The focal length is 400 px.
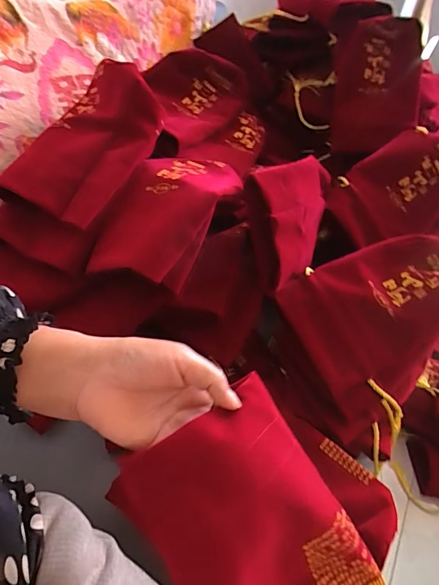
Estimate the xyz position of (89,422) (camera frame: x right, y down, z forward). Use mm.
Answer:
(-87, 87, 263)

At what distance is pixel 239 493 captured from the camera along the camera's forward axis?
0.257 meters

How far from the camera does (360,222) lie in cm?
53.7

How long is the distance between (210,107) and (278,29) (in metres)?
0.163

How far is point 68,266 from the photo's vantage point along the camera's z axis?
425mm

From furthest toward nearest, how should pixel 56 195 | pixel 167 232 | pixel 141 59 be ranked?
pixel 141 59, pixel 56 195, pixel 167 232

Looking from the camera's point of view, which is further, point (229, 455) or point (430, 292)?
point (430, 292)

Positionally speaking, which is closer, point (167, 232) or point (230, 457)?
point (230, 457)

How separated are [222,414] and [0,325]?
16.8 cm

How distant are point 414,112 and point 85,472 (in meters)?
0.655

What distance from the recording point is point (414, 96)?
554 mm

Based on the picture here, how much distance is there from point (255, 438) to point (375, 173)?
41.2 cm

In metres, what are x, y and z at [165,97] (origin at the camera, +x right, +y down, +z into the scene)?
(-0.078, -0.278, 0.564)

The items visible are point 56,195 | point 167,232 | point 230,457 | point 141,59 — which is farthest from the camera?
point 141,59

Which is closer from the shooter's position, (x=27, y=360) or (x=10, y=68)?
(x=27, y=360)

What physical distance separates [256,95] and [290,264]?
357 mm

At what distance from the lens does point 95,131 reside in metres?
0.460

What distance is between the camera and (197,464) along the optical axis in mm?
254

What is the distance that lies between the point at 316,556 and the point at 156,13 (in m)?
0.665

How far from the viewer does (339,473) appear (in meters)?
0.402

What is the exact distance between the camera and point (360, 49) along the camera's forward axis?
22.17 inches

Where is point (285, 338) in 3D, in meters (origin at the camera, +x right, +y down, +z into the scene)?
(0.085, 0.059, 0.511)

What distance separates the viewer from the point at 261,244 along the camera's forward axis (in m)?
0.458
